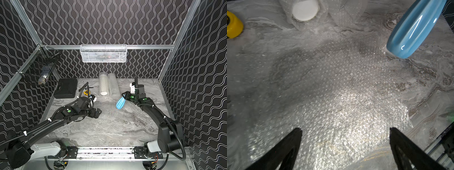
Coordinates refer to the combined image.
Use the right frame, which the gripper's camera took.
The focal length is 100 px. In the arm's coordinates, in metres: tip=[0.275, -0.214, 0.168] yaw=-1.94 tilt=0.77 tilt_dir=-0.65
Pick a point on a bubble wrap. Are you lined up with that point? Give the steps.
Bubble wrap: pixel (330, 88)
Where the gripper would land if lowered straight down: (331, 118)
Error right in the picture ≈ -0.007 m
Error up in the picture ≈ 0.073 m
Picture right, in the arm's axes = (cos(yaw), sin(yaw)) = (cos(-1.94), sin(-1.94)) = (-0.361, -0.933)
Picture up, in the arm's axes = (-sin(yaw), cos(yaw)) = (0.933, -0.361)
Move = error right × picture right + error up × picture up = -0.007 × (-0.361, -0.933) + 0.073 × (0.933, -0.361) = (0.071, -0.020) m
New position = tip + move = (0.275, -0.214) + (0.071, -0.020) = (0.346, -0.234) m
Distance to move = √(0.071² + (-0.020)²) = 0.074 m
Lined up (within 0.02 m)? 0.074 ≥ 0.02, so no
